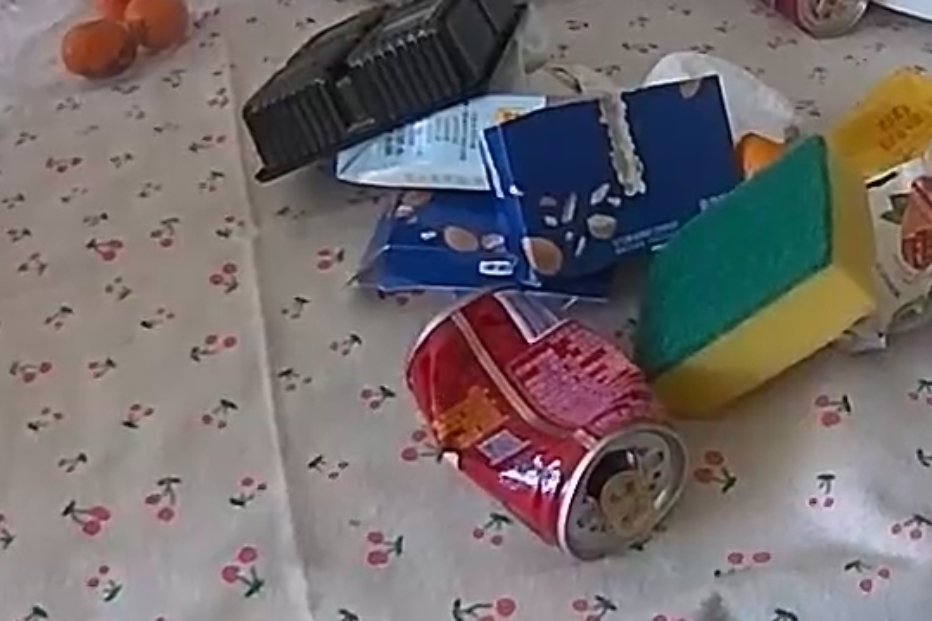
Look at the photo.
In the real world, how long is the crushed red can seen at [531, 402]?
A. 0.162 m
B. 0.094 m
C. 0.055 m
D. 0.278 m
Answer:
B. 0.094 m
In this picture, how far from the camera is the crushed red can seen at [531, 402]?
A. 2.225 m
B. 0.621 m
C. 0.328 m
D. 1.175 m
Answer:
C. 0.328 m
